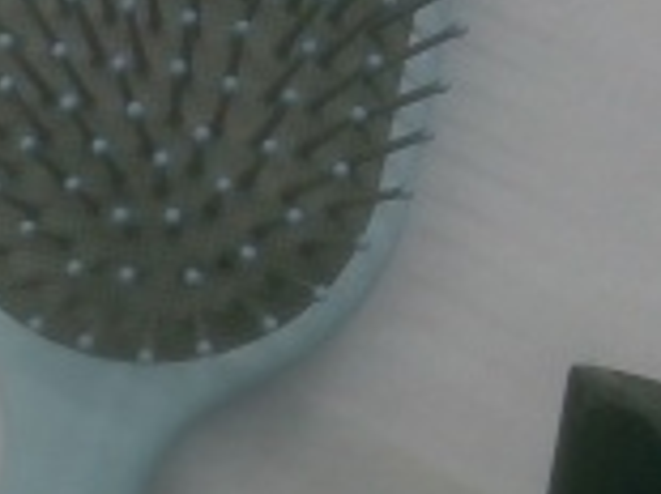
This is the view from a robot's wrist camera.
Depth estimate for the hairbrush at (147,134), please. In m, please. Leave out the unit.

0.107

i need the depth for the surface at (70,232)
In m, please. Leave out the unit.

0.108

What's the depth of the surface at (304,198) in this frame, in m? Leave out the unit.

0.110

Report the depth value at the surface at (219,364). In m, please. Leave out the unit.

0.126

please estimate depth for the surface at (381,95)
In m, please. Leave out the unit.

0.114

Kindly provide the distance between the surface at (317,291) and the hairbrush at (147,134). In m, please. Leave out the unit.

0.028

